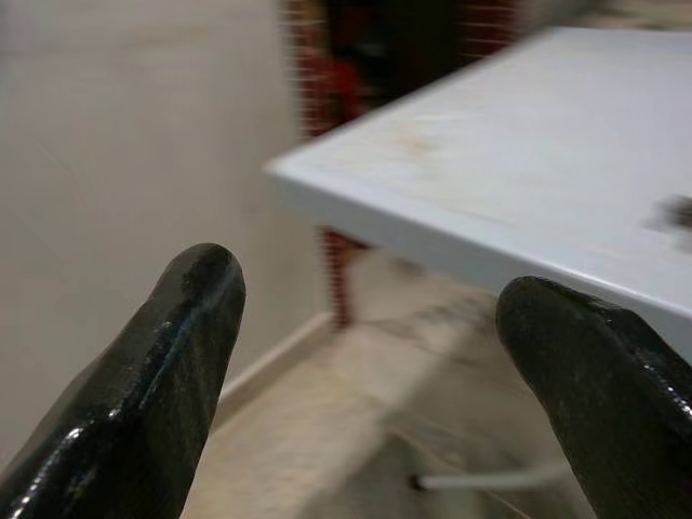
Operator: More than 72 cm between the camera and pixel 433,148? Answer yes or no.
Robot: No.
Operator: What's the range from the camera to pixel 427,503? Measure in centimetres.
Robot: 84.4 cm.
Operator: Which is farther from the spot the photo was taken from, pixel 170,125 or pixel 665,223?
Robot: Pixel 170,125.
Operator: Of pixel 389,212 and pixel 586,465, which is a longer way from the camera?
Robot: Pixel 389,212.
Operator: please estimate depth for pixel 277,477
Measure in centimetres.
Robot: 90.7 cm.
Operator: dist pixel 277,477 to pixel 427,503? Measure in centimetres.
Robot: 30.8 cm.
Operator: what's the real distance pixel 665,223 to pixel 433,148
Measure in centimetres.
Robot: 21.4 cm.
